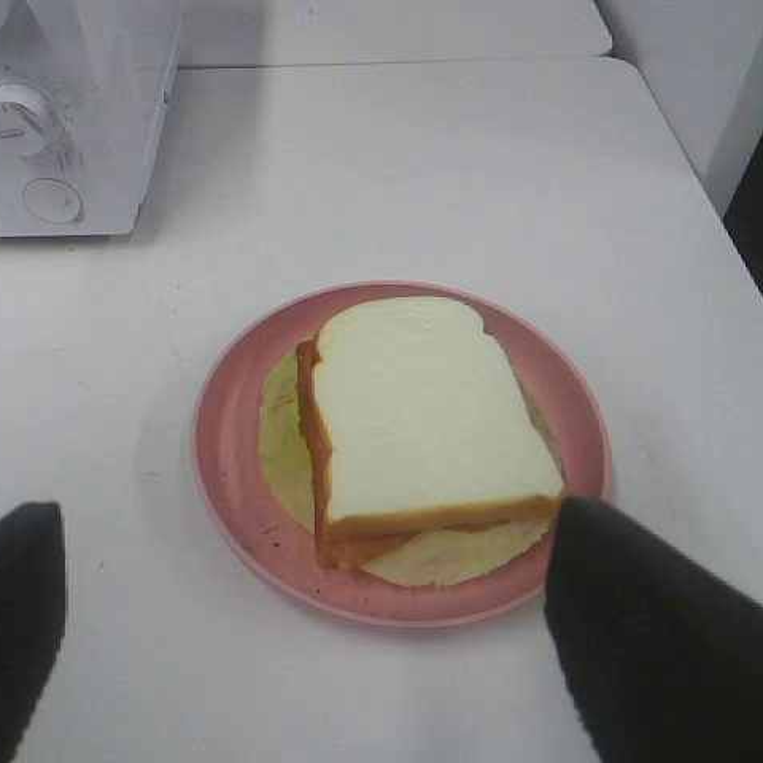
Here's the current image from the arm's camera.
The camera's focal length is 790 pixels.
Q1. Would the round white dial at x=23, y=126 have to move leftward in the picture to reach its centre?
A: no
B: yes
A1. A

Q2. Looking at this photo's reflection in a mirror, which side of the picture is the round white dial on, left or right?
A: left
B: right
A2. B

